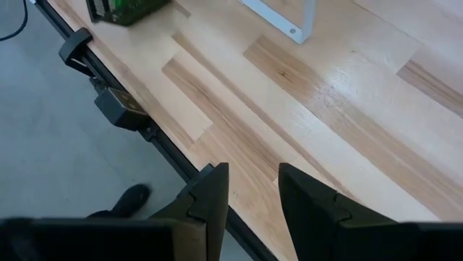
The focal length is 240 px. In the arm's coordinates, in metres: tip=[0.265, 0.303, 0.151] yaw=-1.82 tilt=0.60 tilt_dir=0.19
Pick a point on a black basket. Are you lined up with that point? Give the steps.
Black basket: pixel (121, 11)
Going straight down, the gripper lands at: (281, 173)
Gap right in the picture ~ -0.206 m
Gap up in the picture ~ 0.218 m
Picture right, in the arm's axes = (cos(yaw), sin(yaw)) = (cos(-1.82), sin(-1.82)) = (-0.247, -0.969)
Picture up, in the arm's axes = (-sin(yaw), cos(yaw)) = (0.969, -0.247)
Move = gap right * picture right + gap up * picture up = -0.206 * (-0.247, -0.969) + 0.218 * (0.969, -0.247) = (0.262, 0.146) m
New position = tip + move = (0.265, 0.303) + (0.262, 0.146) = (0.527, 0.449) m
Distance to move = sqrt(0.262**2 + 0.146**2) = 0.300 m
Lined up (within 0.02 m)? 0.300 >= 0.02, so no
